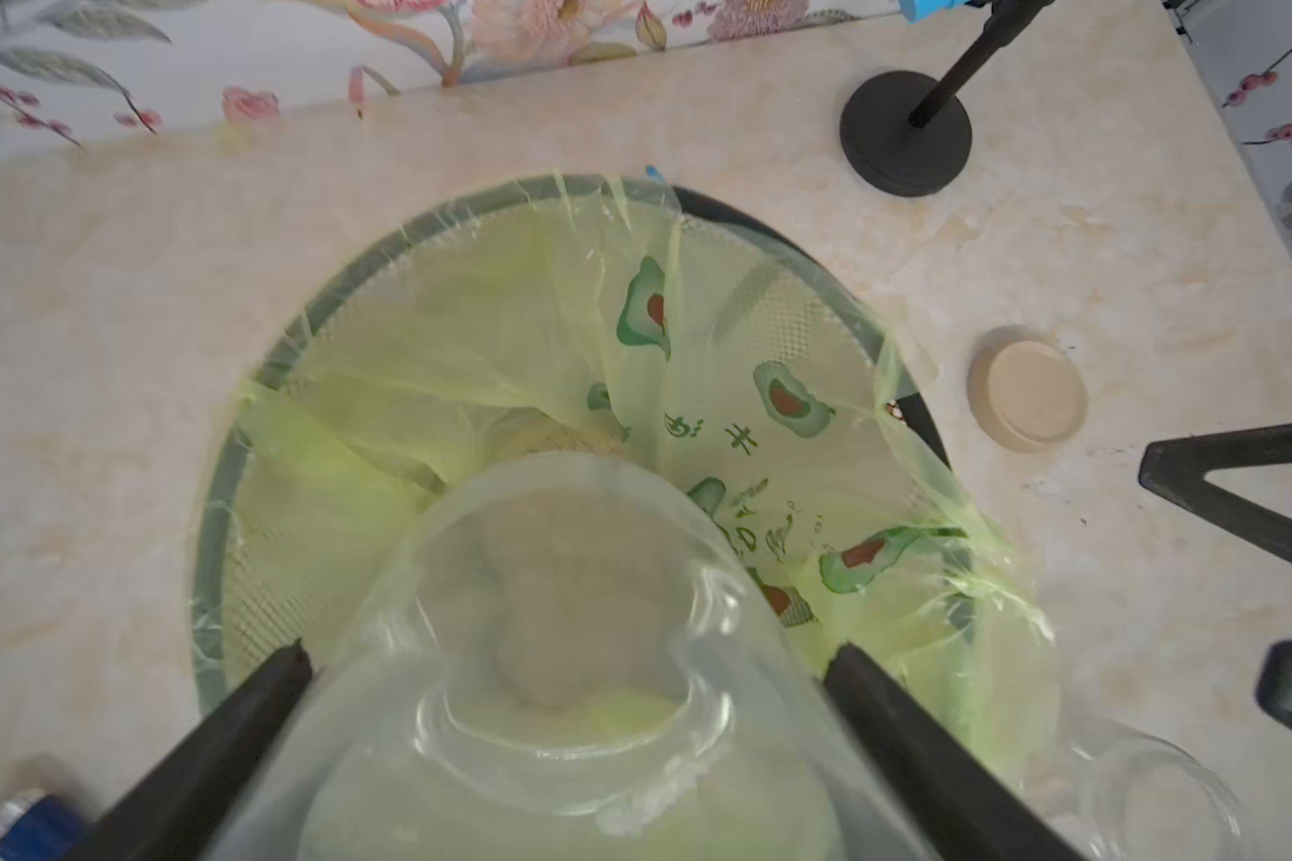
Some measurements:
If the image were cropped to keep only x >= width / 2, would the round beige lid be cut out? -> No
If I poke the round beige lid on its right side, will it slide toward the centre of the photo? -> Yes
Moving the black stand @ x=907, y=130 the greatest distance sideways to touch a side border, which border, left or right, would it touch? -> Left
